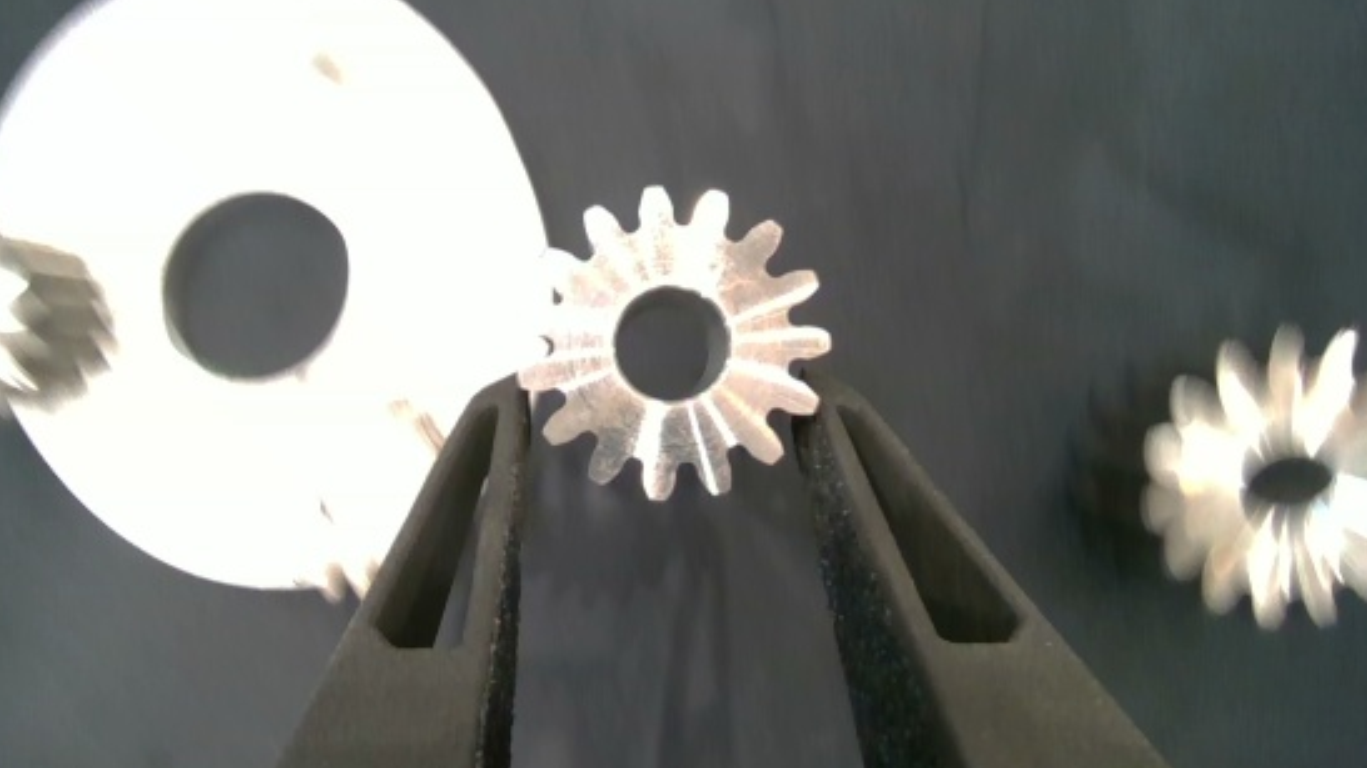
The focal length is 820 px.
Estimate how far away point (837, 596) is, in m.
0.10
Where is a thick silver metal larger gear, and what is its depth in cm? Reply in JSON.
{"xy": [669, 256], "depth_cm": 10.7}
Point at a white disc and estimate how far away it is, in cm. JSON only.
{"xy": [204, 96], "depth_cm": 18.6}
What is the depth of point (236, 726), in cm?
20.6
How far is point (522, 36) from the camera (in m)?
0.18
